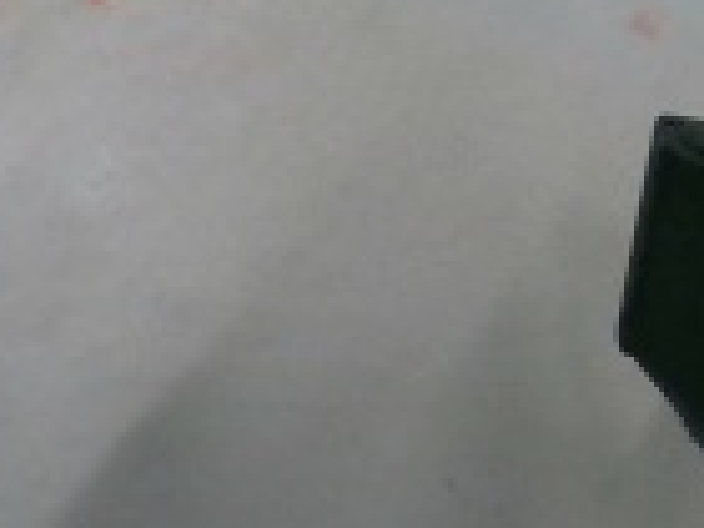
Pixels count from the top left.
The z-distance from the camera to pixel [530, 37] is 13.4 cm.
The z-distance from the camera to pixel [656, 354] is 10.2 cm.
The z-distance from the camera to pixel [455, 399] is 11.6 cm.
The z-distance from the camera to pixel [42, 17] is 14.3 cm.
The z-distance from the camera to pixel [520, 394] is 11.5 cm.
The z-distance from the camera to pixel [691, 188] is 9.1 cm.
